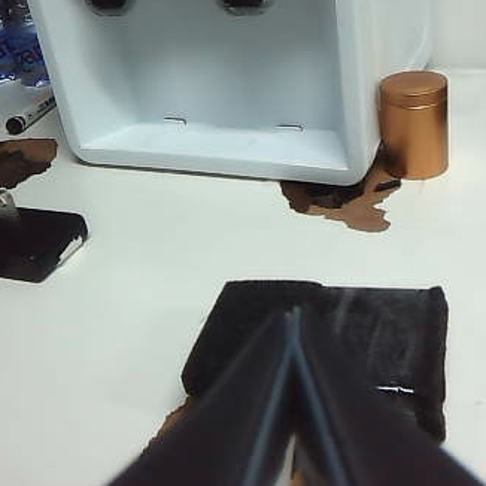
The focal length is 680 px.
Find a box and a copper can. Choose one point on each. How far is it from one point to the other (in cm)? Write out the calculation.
Box: pixel (18, 242), depth ~ 42.4 cm
Copper can: pixel (412, 125), depth ~ 45.7 cm
Difference across the image ~ 26.3 cm
Depth difference = 45.7 - 42.4 = 3.3 cm
Straight-line distance = sqrt(difference across the image**2 + depth difference**2) = sqrt(26.3**2 + 3.3**2) = 26.5 cm
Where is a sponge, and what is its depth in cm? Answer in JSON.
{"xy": [383, 328], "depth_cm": 28.7}
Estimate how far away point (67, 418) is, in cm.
31.8
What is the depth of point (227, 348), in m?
0.292
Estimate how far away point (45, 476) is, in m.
0.291
